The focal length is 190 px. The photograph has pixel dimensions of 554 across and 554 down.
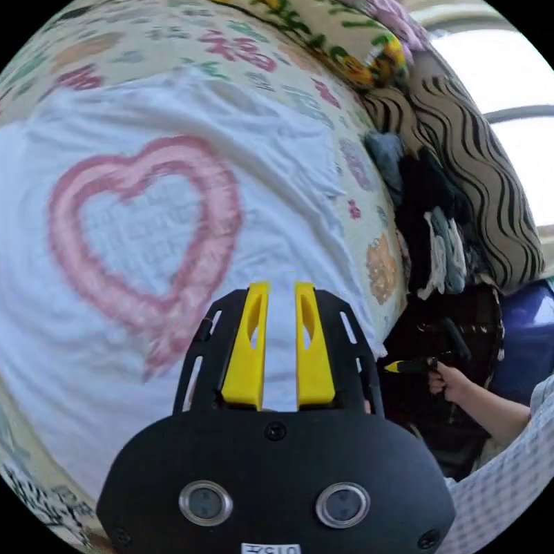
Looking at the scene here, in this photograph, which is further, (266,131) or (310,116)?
(310,116)

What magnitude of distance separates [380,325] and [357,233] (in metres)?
0.246

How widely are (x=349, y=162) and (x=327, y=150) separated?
0.097 metres

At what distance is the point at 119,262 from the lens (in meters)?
0.168

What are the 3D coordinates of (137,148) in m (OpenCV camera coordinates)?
(-0.177, -0.162, 0.175)

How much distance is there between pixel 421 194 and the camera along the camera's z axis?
1.731 ft

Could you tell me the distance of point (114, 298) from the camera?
6.37 inches

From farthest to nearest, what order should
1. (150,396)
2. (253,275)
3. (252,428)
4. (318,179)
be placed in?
(318,179) → (253,275) → (150,396) → (252,428)

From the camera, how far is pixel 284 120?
32.0 centimetres

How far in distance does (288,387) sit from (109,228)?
1.058 ft

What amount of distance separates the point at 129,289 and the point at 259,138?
0.979ft

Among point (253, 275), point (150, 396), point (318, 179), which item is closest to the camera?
point (150, 396)

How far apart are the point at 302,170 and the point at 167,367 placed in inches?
14.82

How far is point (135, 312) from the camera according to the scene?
0.173 m

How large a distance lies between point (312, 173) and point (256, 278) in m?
0.245

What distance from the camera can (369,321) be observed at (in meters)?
0.423

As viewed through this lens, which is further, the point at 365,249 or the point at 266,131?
the point at 365,249

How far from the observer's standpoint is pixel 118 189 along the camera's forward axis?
0.545 ft

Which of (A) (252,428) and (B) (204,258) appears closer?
(A) (252,428)

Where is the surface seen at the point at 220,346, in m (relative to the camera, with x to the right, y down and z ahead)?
(-0.024, 0.030, 0.078)

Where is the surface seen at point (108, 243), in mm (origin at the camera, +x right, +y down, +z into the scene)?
(-182, -36, 161)

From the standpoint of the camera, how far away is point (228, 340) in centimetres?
8.1

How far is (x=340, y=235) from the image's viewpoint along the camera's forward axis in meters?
0.378
